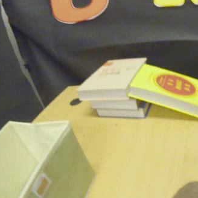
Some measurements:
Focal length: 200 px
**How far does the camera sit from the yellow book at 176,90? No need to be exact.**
roughly 21 inches

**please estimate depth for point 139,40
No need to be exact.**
roughly 30 inches

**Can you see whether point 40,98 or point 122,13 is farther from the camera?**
point 40,98

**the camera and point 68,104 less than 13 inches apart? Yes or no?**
no

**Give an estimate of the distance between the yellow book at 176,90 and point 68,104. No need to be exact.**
roughly 17 inches

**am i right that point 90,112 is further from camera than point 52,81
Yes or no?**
no

